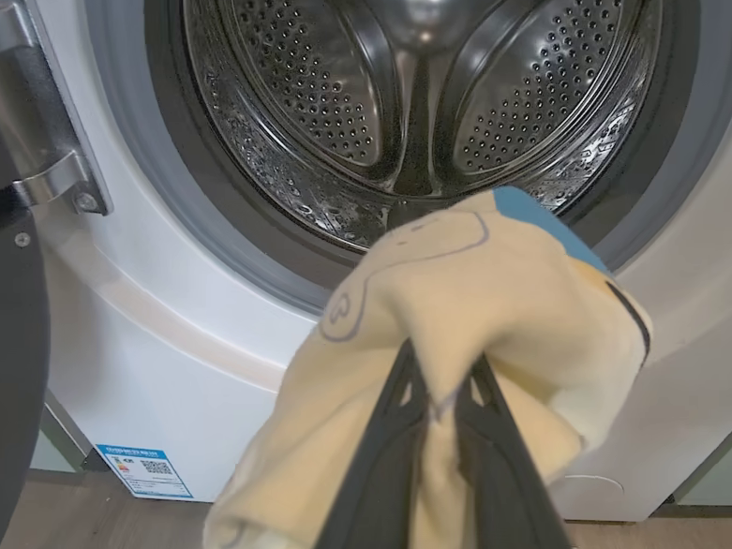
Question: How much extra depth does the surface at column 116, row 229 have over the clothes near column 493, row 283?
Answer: by 8.7 inches

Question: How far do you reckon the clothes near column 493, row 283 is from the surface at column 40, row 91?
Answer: Around 10.6 inches, point to point.

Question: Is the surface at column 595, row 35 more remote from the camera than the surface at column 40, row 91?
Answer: Yes

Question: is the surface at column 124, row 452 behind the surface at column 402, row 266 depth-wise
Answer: Yes

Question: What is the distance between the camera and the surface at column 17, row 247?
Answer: Its depth is about 10.3 inches.

